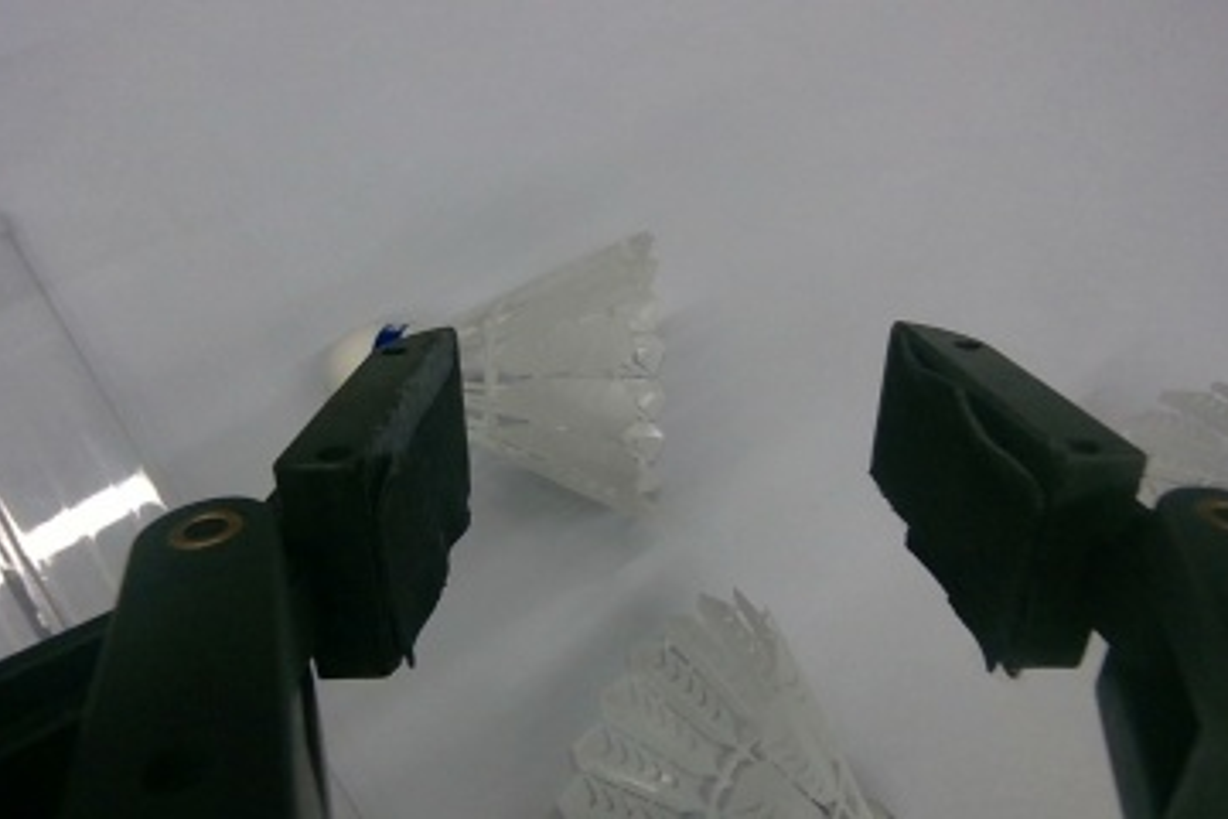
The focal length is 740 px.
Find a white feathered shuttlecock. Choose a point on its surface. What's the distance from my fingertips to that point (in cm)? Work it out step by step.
Where the fingertips would meet: at (657, 377), depth ≈ 10.8 cm
White feathered shuttlecock: at (561, 349), depth ≈ 14.5 cm
Ahead = object depth − fingertip depth = 14.5 − 10.8 = 3.7 cm
Right of the fingertips ≈ -1.7 cm
Down from the fingertips ≈ -0.7 cm
Straight-line distance = √(ahead² + right² + down²) = √(3.7² + (-1.7)² + (-0.7)²) = 4.1 cm
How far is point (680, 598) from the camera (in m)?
0.18
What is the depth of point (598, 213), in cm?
21.2
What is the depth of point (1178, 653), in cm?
6.0
